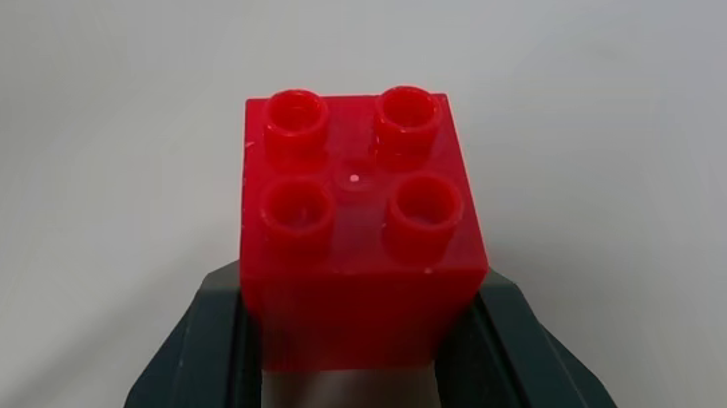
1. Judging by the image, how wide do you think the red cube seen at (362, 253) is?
3.1 centimeters
